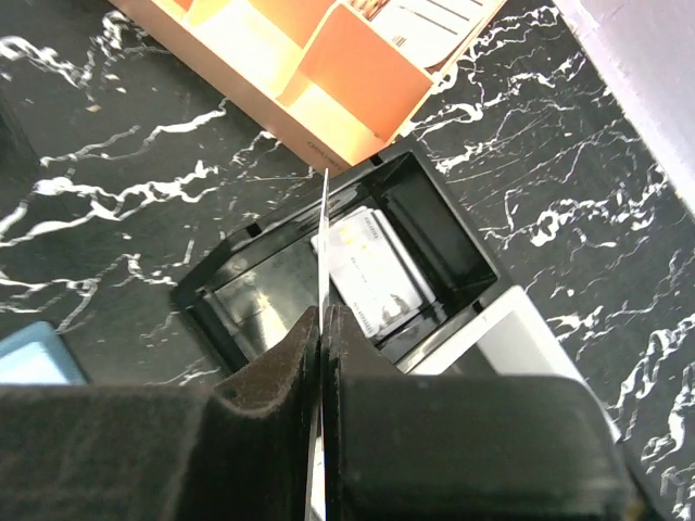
(1) How much distance separates the camera from the point at <417, 86>?
(A) 15.1 cm
(B) 29.0 cm
(C) 107.1 cm
(D) 55.7 cm
Solution: B
(2) Find the difference in distance from the camera, the point at <594, 35> versus the point at <297, 270>.
(A) 14.7 cm
(B) 24.2 cm
Solution: A
(3) If you stretched a string from the point at <358, 197> straight to the point at <297, 270>, how long would it be?
(A) 7.0 cm
(B) 12.8 cm
Solution: A
(4) In this image, is the point at <679, 74> over 96 cm away from the camera?
(A) No
(B) Yes
Solution: A
(5) How far is the point at <637, 276> from where the picture was taken?
(A) 83.2 cm
(B) 41.2 cm
Solution: B
